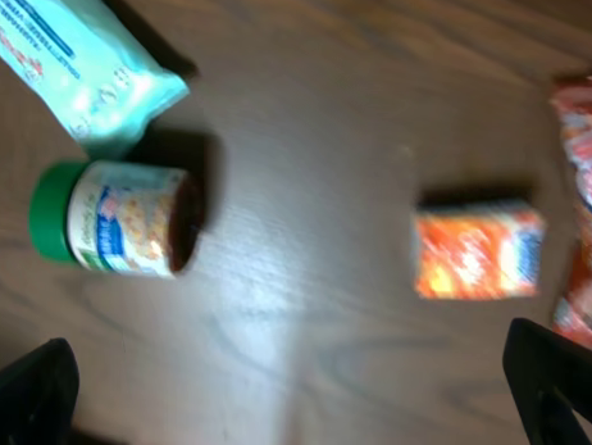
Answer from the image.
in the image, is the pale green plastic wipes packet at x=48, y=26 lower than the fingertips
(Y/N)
N
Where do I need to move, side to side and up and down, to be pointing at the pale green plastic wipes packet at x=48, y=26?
Left by 13.5 cm; up by 7.0 cm
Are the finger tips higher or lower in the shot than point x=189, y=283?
Lower
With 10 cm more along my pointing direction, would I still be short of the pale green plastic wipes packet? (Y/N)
Y
